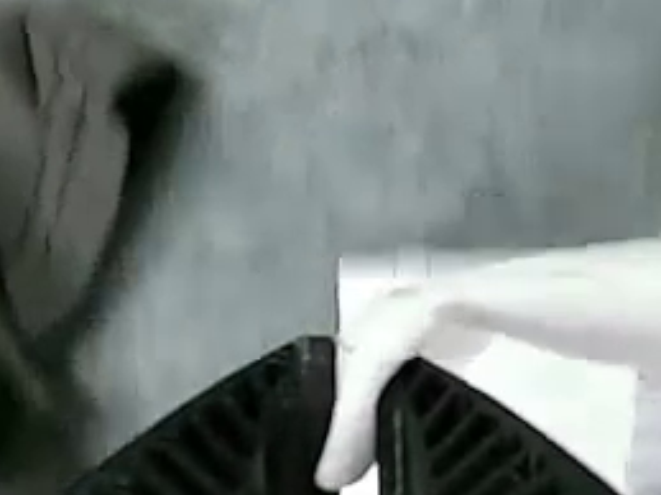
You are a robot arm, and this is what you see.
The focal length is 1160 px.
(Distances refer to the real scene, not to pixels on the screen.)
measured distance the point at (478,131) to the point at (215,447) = 5.3 inches
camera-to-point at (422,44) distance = 9.1 inches
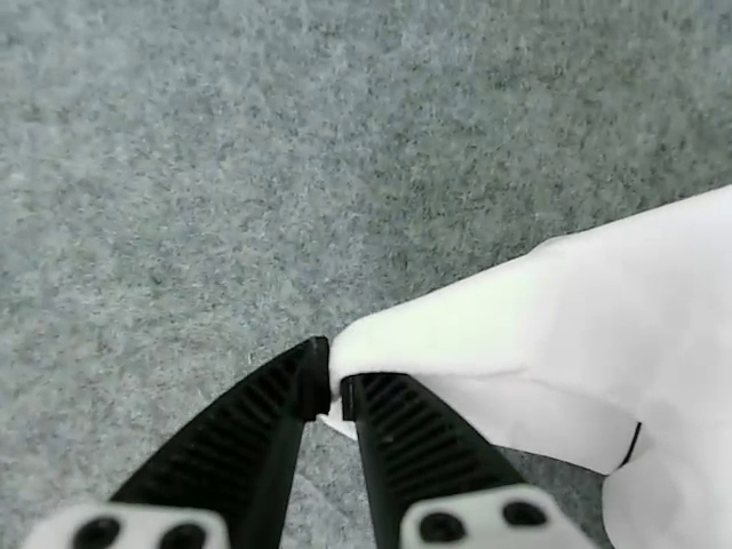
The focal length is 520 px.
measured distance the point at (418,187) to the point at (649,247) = 2.5 inches
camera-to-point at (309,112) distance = 5.8 inches
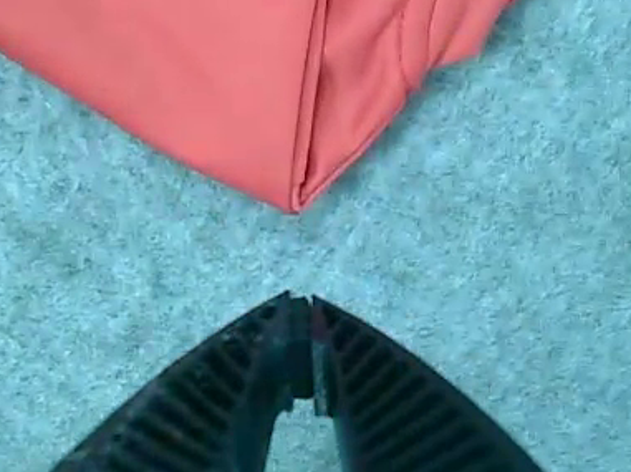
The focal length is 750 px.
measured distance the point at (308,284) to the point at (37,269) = 3.3 inches
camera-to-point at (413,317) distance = 9.7 inches
